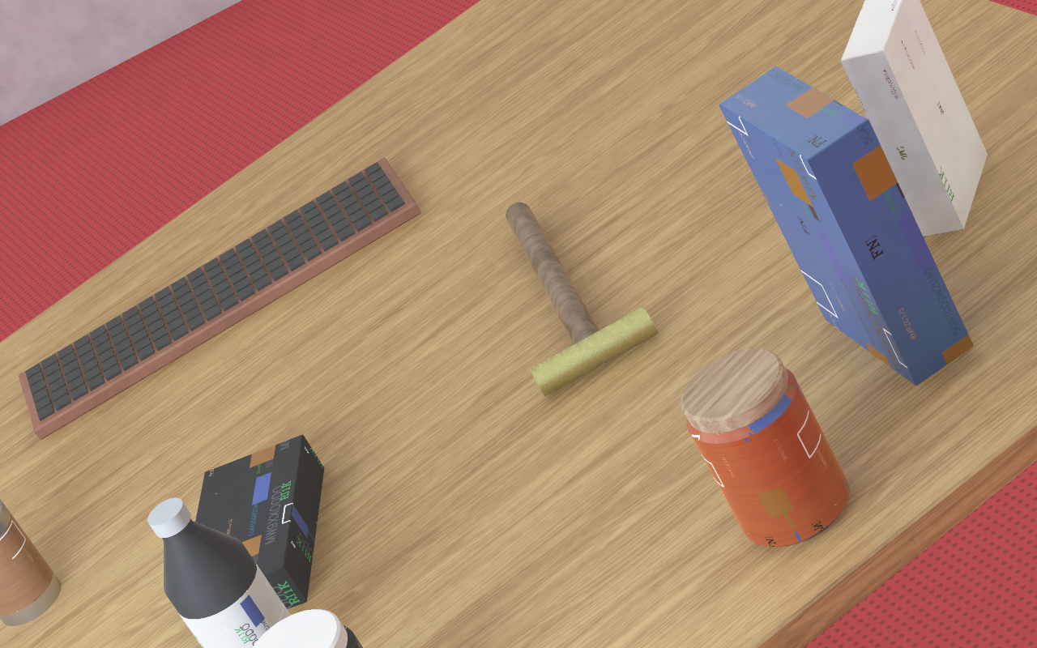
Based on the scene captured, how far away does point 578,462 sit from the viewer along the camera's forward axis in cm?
221.0

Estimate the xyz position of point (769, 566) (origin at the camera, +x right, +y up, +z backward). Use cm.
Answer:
(18.3, -17.7, -199.1)

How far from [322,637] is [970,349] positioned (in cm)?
54.8

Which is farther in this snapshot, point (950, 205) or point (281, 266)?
point (281, 266)

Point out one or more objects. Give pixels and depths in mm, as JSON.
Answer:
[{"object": "box", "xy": [915, 112], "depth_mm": 2173}, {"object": "bottle", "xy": [213, 581], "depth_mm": 2039}]

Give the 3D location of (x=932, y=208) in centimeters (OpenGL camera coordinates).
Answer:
(33.7, 9.4, -222.0)

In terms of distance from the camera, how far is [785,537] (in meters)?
1.987

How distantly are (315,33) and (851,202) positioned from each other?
3.592m

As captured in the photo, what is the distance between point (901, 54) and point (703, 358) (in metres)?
0.298

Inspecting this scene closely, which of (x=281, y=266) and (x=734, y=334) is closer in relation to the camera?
(x=734, y=334)

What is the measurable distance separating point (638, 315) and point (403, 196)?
46.6 cm

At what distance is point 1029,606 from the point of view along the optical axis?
10.491 ft

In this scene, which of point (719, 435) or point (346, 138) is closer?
point (719, 435)

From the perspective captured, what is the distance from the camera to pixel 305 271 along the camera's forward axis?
2664 millimetres

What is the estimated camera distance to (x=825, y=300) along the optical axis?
2.174 meters

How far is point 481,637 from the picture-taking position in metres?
2.080

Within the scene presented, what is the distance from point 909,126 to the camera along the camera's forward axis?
2.174m

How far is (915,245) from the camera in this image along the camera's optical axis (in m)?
2.037
